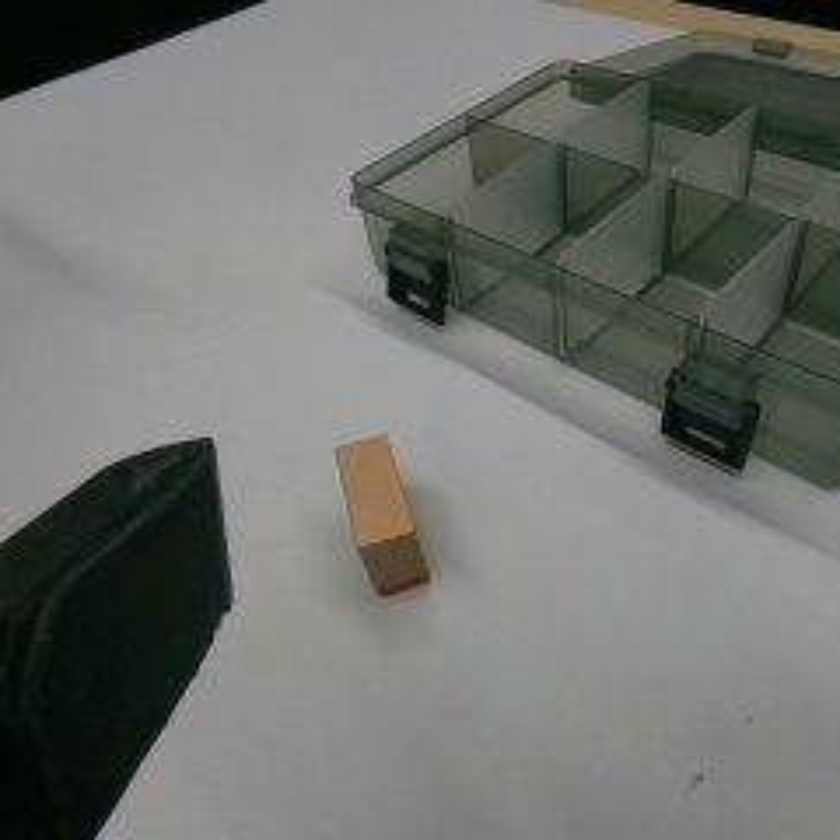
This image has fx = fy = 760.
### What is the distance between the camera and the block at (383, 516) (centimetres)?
about 19.2 cm

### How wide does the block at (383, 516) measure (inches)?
about 0.6 in

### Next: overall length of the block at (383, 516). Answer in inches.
about 1.6 in

